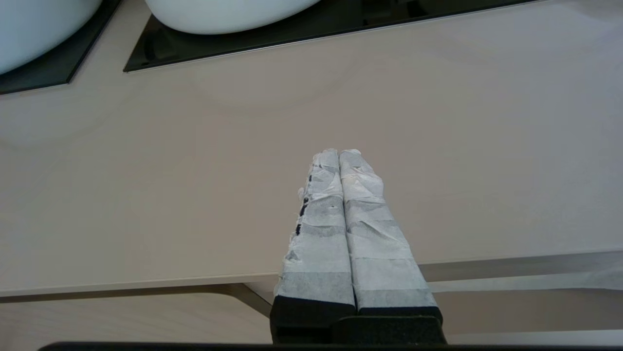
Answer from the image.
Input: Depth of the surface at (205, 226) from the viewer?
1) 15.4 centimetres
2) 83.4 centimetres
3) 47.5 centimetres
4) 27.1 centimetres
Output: 4) 27.1 centimetres
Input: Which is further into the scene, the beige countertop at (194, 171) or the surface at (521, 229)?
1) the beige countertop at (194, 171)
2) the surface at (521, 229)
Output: 1) the beige countertop at (194, 171)
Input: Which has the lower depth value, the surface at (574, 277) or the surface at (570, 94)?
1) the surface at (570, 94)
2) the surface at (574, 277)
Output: 2) the surface at (574, 277)
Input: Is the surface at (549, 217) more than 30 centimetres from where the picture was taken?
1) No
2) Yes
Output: 1) No
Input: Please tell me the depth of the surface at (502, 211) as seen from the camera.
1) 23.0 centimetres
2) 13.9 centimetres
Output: 1) 23.0 centimetres
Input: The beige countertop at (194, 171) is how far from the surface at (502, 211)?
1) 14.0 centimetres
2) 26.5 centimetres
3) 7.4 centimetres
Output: 2) 26.5 centimetres
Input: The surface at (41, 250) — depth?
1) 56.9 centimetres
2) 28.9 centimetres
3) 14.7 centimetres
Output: 2) 28.9 centimetres
